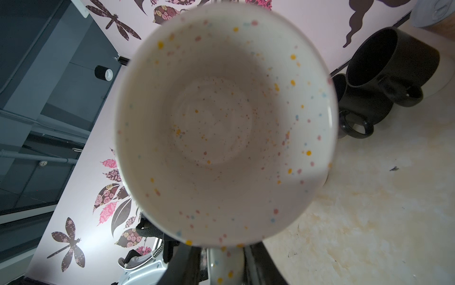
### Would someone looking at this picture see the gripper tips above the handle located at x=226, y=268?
yes

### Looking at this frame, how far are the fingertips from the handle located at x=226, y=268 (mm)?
22 millimeters

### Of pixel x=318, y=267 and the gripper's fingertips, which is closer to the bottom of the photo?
pixel x=318, y=267

